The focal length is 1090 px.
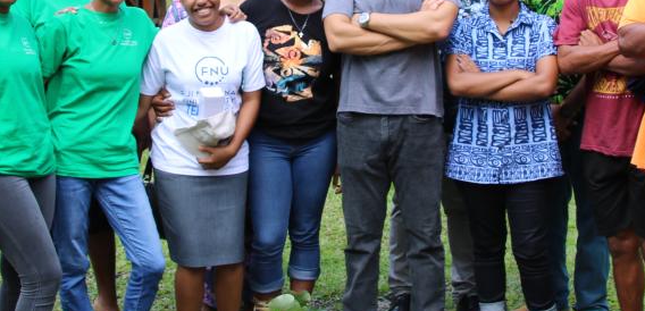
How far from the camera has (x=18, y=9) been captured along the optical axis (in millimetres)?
4523

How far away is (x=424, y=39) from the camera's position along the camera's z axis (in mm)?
4636

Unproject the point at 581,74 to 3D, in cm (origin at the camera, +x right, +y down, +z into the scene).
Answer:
(115, -36, 479)

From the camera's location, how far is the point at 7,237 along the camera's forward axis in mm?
4241

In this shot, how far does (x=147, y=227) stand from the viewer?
184 inches

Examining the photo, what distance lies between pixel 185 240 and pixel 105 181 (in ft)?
1.50

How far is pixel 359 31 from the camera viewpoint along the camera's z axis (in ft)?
15.4

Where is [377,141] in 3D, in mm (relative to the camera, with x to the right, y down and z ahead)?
(243, -63, 4800)

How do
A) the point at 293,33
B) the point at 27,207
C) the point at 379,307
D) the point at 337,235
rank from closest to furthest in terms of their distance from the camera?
the point at 27,207, the point at 293,33, the point at 379,307, the point at 337,235

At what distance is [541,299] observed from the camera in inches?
192

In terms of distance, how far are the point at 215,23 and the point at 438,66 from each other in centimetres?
103

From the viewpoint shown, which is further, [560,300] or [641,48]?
[560,300]

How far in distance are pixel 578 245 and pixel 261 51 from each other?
1830 mm

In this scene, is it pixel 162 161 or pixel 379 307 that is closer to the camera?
pixel 162 161

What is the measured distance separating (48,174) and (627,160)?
94.3 inches

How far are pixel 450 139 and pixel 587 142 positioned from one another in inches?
27.8

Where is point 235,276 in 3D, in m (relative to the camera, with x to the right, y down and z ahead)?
(-0.39, 0.55, 5.02)

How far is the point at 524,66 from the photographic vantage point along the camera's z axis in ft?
15.5

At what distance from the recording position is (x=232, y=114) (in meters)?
4.76

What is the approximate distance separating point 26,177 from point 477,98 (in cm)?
193

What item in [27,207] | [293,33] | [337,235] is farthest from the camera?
[337,235]

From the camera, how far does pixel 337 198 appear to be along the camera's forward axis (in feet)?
27.2
